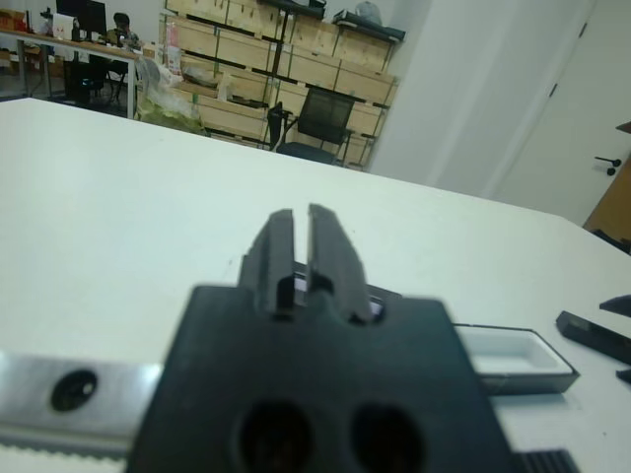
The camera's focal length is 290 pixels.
> Kindly provide the distance between point <362, 132> and point <207, 37>. (in metres)
1.48 m
> need distance point <175, 92> to point <539, 165>
(in metres)
3.04 m
> What is the distance between the camera and point <207, 37>, in metres?
2.25 m
> Estimate the distance from the camera to point <175, 92>. (in metres)
2.26 m
> Point <546, 133> or point <555, 293>: which one is nearer the camera?
point <555, 293>
> Point <513, 137> is how far from the camera, in metres?
2.55 m
> How far apart are point <555, 293> and point <513, 137> in real space, point to point, in metres?
2.84 m
> 6 m: is point <362, 132> farther than that from the camera? (Y/N)
N
